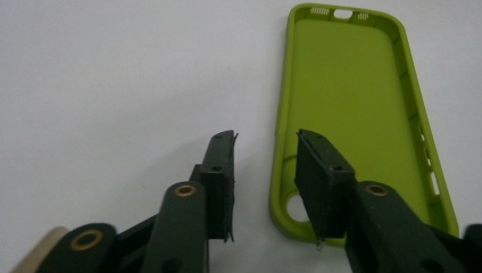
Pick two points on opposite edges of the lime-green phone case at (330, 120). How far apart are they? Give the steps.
Physical size ≈ 8.1 cm
Edge pixels: (277, 123), (426, 117)
Apparent size = √((426 − 277)² + (123 − 117)²) = 149 px
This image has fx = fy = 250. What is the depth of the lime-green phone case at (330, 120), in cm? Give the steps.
Depth = focal length × physical size ÷ apparent size = 250 × 8.1 ÷ 149 = 13.6 cm
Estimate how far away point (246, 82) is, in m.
0.153
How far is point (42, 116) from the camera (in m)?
0.136
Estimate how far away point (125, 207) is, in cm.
11.4
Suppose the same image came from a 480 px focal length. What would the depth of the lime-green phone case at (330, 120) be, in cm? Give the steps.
Depth = focal length × physical size ÷ apparent size = 480 × 8.1 ÷ 149 = 26.1 cm
